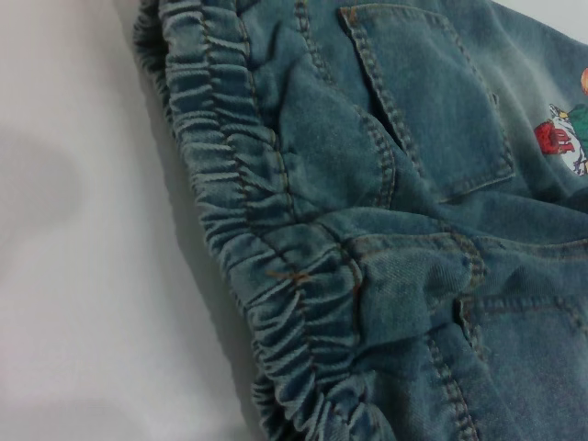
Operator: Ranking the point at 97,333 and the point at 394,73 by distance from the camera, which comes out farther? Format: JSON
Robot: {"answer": "point at 394,73"}
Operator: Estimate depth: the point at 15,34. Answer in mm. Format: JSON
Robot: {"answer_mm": 260}
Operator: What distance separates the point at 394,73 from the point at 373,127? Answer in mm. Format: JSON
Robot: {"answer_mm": 62}
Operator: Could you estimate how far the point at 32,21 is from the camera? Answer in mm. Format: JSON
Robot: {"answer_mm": 267}
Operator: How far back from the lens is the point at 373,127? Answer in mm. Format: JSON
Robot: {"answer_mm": 321}
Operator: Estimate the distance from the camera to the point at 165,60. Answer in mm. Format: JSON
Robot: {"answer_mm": 291}
